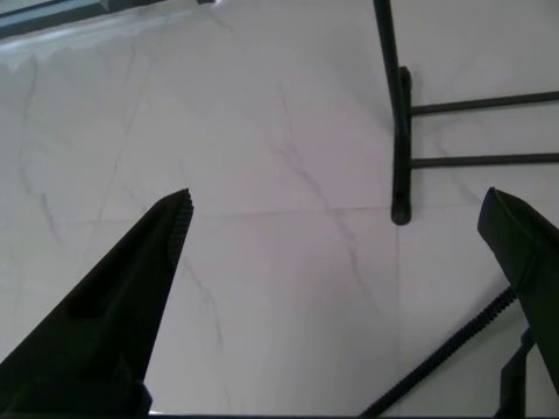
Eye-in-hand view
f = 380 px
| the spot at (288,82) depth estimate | 41.4 in |
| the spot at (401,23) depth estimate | 39.1 in |
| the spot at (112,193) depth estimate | 42.8 in |
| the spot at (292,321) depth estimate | 29.8 in |
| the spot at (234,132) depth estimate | 40.8 in |
